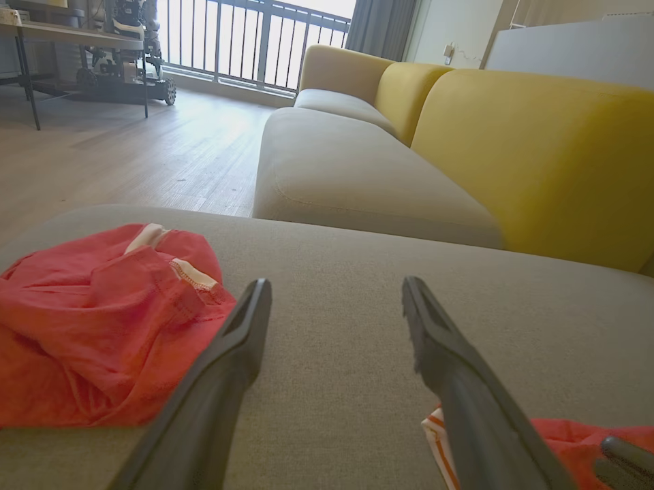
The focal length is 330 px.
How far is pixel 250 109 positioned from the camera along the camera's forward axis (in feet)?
10.85

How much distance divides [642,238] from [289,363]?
873mm

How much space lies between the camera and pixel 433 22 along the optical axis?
2629mm

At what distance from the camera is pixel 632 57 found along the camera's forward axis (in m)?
0.90

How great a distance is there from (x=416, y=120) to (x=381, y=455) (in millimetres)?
1811

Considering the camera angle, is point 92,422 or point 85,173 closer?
point 92,422

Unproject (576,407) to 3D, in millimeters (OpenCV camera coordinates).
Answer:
(207, 135, 259)

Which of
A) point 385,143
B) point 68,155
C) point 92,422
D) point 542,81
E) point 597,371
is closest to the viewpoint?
point 92,422

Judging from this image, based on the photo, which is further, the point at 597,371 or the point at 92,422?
the point at 597,371

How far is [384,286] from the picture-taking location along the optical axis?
360mm

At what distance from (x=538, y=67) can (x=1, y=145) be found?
2.29 m

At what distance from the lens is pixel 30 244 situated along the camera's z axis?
351 mm

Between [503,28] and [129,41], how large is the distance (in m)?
2.04

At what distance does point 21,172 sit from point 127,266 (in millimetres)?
1458

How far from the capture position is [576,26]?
113.8cm

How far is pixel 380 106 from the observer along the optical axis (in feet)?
8.16

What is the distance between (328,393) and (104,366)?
0.14m

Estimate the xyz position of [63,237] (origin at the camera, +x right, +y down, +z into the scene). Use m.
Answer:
(-0.288, -0.008, 0.363)

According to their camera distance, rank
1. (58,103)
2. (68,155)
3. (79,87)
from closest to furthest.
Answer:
1. (68,155)
2. (58,103)
3. (79,87)

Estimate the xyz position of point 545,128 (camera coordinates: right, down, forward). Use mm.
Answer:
(508, -271, 764)

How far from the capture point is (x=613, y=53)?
967 mm

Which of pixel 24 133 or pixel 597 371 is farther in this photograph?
pixel 24 133

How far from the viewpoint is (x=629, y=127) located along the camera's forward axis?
61.9cm
